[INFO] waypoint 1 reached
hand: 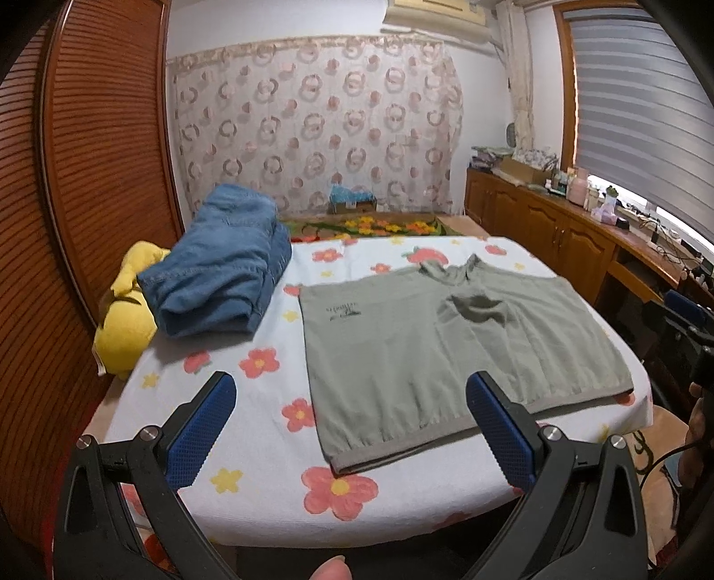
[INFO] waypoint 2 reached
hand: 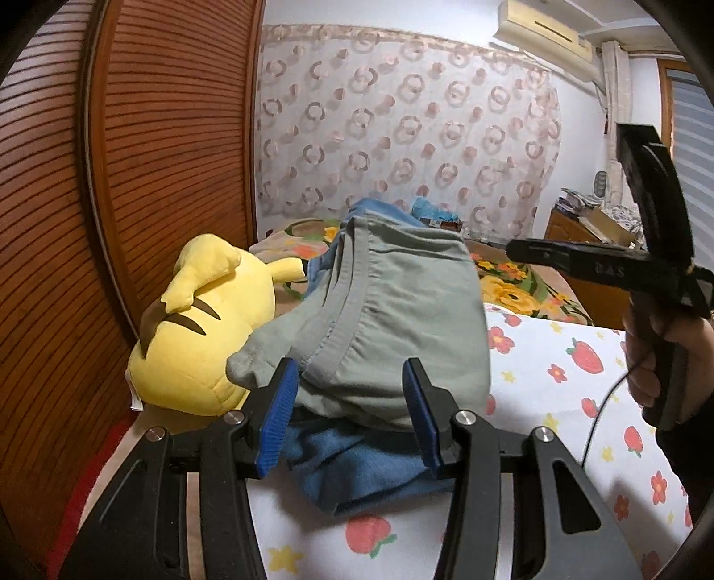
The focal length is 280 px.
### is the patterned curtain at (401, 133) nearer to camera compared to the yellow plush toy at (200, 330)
nope

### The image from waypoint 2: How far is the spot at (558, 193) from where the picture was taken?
about 1548 millimeters

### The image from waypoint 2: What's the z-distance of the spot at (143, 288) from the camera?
about 479 millimeters

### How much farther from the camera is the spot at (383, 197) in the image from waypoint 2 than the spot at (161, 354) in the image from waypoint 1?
1551 millimeters

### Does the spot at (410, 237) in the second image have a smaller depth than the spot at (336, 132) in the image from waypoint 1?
yep

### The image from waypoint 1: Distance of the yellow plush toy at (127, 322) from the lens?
about 413 millimeters

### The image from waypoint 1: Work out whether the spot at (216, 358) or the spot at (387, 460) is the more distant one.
the spot at (216, 358)

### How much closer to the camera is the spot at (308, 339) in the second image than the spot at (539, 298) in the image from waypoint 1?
186 millimeters

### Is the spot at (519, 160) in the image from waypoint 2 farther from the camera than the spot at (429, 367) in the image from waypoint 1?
yep

